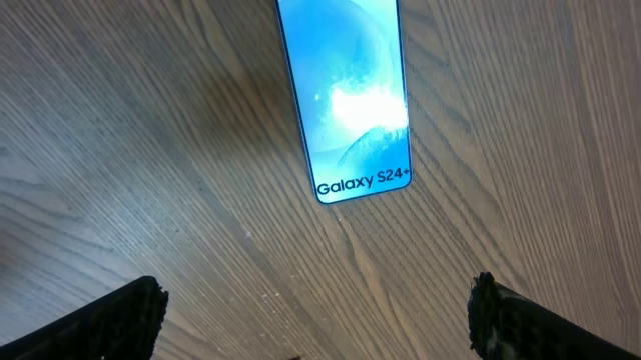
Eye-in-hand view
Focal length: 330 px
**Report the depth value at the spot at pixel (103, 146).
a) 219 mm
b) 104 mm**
a)

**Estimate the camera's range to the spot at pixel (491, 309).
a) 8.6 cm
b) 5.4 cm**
a)

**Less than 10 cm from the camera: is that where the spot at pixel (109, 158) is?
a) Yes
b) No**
b)

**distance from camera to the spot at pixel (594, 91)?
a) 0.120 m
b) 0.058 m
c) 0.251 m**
c)

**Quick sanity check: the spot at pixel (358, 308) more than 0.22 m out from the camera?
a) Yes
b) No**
a)

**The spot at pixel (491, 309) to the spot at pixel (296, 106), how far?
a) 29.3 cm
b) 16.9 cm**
b)

